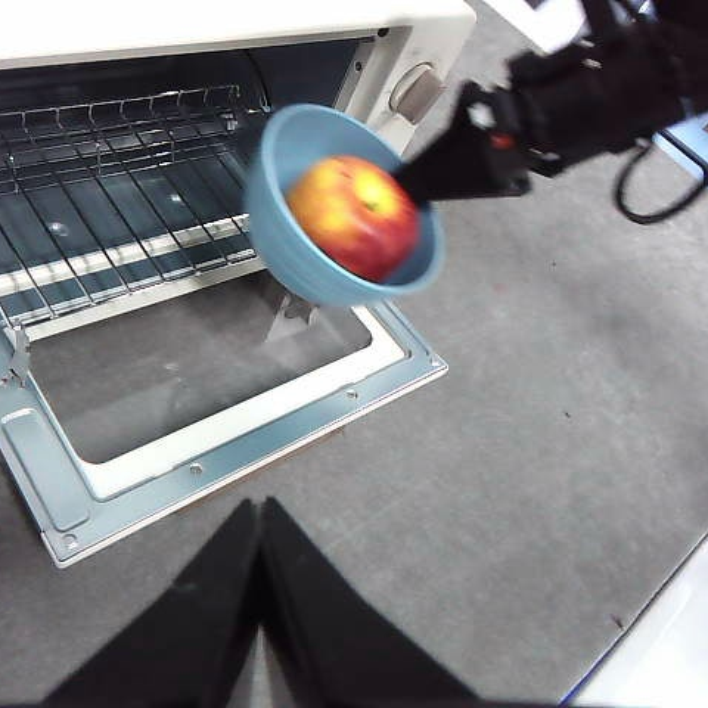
[INFO] the bowl at pixel (286, 251) distance from viewpoint: 35.9 centimetres
[INFO] the bowl at pixel (286, 251) lateral offset from jaws: right 1.3 centimetres
